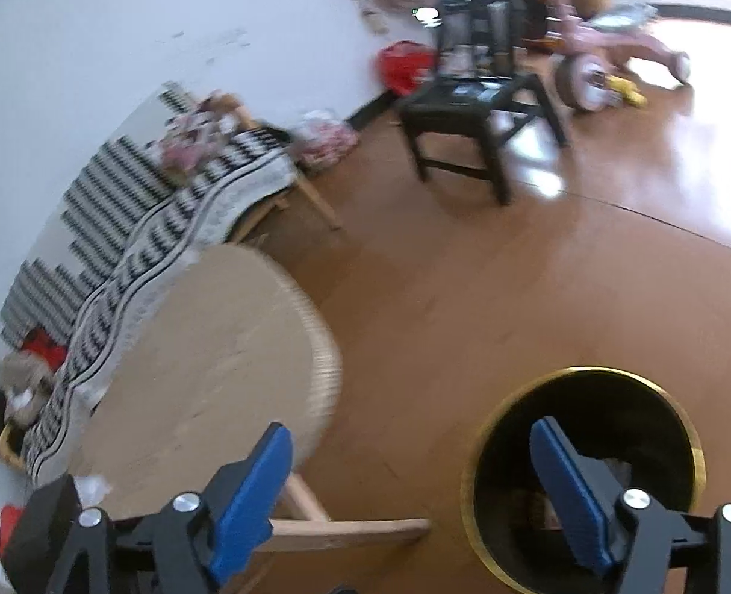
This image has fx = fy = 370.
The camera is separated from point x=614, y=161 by 82 cm.
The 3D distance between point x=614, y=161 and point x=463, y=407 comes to 81 cm.
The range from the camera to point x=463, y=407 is 66 cm.
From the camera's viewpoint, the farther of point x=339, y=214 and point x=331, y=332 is point x=339, y=214.
